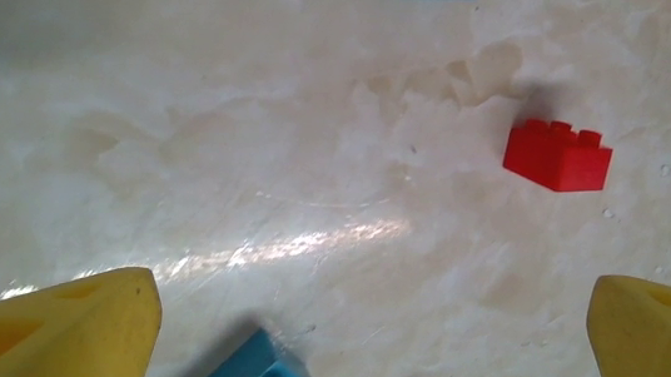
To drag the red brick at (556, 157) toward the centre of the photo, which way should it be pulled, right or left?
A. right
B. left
B
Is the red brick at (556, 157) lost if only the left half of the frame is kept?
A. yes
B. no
A
